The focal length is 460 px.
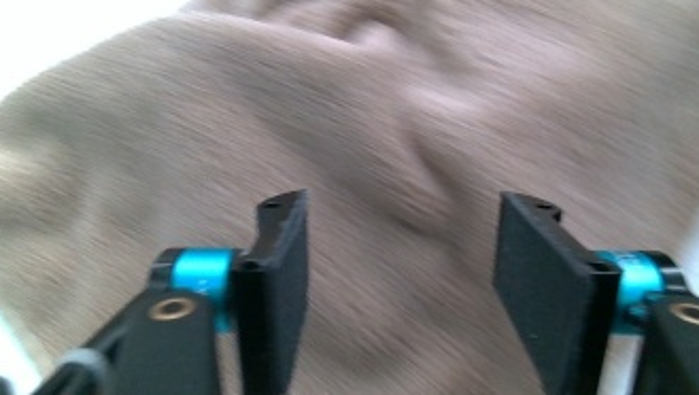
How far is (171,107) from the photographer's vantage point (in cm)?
19.5

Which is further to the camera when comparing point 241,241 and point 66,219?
point 66,219

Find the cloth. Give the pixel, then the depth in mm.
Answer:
(387, 88), 192 mm

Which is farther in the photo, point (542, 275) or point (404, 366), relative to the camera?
point (404, 366)

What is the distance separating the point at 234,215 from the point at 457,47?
121mm

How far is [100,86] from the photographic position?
0.206 m

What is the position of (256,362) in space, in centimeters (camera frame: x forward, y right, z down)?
(7.6, -1.5, 2.7)

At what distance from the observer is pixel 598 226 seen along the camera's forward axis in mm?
171

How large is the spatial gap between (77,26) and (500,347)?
0.326 metres

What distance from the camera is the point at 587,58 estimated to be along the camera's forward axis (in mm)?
196

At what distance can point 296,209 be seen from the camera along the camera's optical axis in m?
0.096

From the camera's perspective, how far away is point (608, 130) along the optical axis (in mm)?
184

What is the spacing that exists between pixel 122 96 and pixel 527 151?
0.562ft

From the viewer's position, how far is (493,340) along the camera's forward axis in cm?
15.2

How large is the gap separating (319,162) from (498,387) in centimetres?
10.3

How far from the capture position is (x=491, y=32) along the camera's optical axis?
0.205m

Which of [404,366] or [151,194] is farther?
[151,194]

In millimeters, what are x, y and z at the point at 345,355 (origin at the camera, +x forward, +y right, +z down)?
(156, -1, 54)
